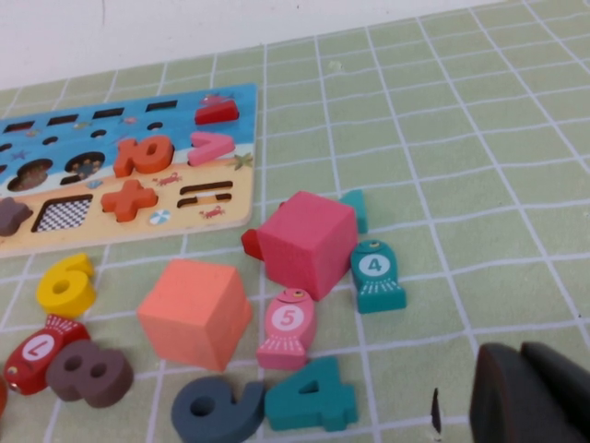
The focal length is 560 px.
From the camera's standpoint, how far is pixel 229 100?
17.80 inches

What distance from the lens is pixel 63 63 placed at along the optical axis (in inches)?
22.13

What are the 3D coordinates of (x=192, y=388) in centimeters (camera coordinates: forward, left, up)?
(25.1, 4.3, -7.2)

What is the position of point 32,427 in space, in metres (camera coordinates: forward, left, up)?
(0.262, 0.119, -0.093)

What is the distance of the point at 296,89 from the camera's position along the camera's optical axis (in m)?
0.478

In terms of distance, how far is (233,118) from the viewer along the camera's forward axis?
0.448 m

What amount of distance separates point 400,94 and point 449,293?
211 millimetres

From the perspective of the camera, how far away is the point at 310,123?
43.5 cm

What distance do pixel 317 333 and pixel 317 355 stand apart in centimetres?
1.3

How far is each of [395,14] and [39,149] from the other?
0.353m

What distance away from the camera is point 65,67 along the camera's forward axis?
565 mm

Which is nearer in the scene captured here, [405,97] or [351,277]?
[351,277]

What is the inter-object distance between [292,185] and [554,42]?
27.6 cm

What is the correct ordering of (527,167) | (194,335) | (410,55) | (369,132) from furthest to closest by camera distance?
1. (410,55)
2. (369,132)
3. (527,167)
4. (194,335)

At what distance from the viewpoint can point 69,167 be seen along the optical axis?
1.385 feet

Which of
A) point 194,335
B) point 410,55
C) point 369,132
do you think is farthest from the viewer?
point 410,55

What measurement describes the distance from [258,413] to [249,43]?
414 millimetres

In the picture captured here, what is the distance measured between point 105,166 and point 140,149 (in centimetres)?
3.0

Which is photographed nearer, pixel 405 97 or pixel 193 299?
pixel 193 299

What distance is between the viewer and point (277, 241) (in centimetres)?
28.3

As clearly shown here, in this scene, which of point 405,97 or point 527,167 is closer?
point 527,167

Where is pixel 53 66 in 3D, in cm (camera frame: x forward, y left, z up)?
(56.4, 23.5, 16.2)

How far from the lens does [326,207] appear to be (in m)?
0.295
